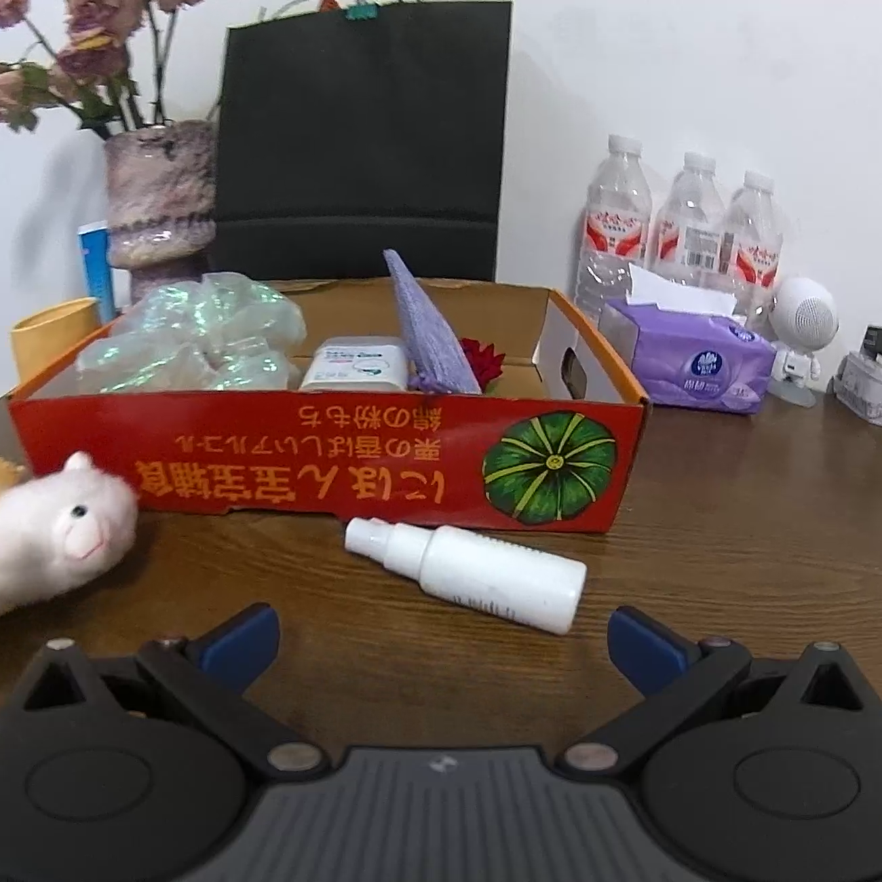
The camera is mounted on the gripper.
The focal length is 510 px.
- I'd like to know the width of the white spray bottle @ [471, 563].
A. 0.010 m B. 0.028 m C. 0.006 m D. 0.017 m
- B
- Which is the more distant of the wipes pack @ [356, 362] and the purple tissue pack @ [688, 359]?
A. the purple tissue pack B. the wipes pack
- A
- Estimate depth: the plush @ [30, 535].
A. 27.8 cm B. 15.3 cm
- B
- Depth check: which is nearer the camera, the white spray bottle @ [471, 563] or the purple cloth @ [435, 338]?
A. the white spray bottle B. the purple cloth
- A
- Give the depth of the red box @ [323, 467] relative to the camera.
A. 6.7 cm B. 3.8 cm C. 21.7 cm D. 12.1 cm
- C
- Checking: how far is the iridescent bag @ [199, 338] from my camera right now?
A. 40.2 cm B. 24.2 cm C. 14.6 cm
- B
